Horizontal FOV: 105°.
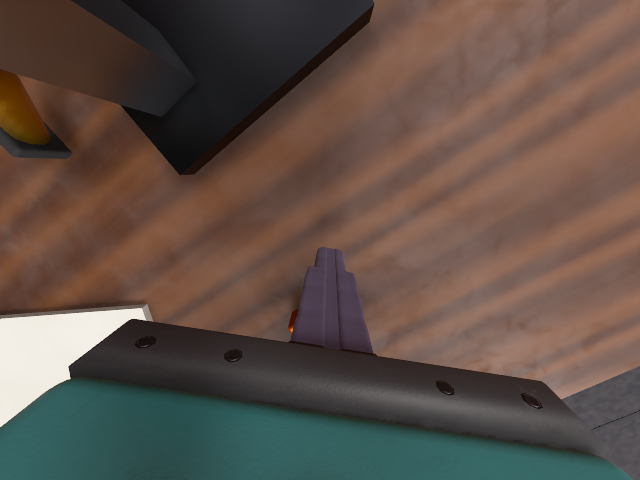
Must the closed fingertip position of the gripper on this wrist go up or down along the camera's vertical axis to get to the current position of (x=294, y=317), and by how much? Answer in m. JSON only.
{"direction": "down", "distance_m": 0.059}

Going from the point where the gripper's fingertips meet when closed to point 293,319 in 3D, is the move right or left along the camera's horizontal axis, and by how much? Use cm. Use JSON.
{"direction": "left", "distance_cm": 3.3}

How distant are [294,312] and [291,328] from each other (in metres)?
0.023

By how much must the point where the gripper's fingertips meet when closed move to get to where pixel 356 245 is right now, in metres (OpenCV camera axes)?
(0.028, -0.013, 0.030)

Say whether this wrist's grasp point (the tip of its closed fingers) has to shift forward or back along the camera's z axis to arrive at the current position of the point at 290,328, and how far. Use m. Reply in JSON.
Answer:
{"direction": "forward", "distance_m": 0.026}

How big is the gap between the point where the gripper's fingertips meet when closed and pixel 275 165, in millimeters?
98

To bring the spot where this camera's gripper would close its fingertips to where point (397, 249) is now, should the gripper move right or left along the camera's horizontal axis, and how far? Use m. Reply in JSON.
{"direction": "right", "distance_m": 0.068}

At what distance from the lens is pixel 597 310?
247mm

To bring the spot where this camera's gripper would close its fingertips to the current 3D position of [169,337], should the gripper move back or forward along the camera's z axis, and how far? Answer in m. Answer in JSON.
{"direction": "back", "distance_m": 0.138}

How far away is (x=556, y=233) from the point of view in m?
0.227

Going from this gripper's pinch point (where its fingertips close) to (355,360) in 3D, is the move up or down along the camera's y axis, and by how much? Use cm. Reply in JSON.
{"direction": "down", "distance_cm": 1.7}

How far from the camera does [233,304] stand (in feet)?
0.860

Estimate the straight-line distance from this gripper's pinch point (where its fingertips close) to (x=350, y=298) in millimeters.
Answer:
81

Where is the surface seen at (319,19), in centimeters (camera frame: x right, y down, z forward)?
(0.0, -15.2, 17.0)

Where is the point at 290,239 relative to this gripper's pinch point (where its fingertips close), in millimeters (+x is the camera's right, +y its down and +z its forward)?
(-36, -19, 32)

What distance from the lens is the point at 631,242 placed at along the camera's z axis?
0.742 ft

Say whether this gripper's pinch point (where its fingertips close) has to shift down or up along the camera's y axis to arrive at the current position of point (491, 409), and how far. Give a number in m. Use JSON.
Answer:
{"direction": "down", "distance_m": 0.025}

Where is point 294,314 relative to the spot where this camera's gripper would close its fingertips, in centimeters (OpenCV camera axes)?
(-3.3, 5.8, 4.2)
